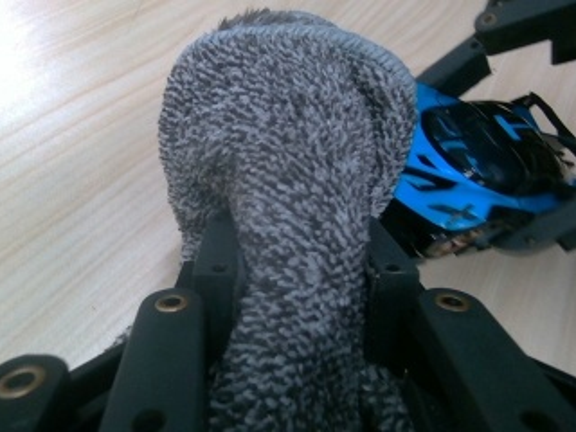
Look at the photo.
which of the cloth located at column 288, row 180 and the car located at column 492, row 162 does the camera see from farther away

the car

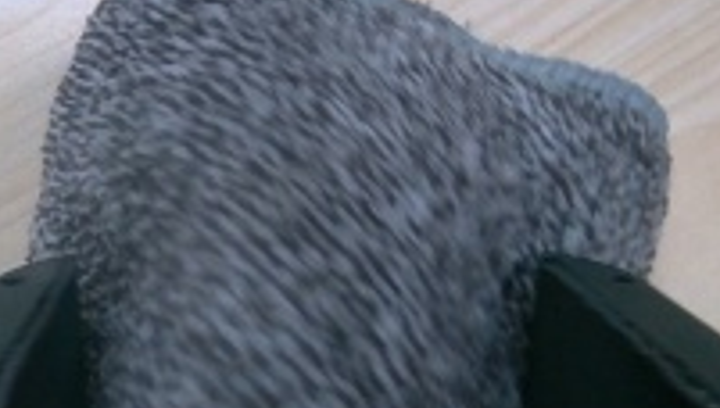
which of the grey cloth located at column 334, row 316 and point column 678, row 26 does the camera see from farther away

point column 678, row 26

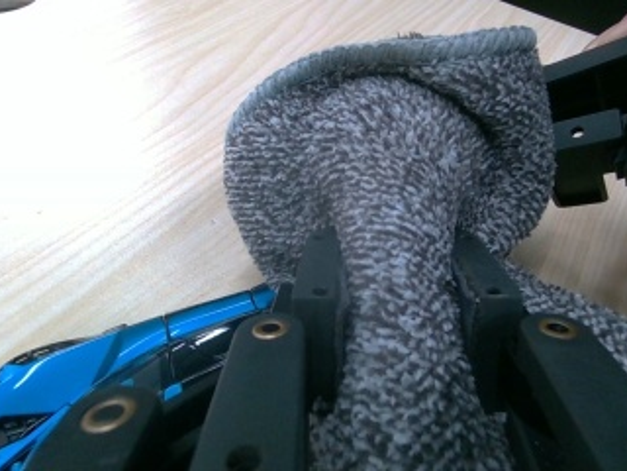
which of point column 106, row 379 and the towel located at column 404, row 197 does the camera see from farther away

point column 106, row 379

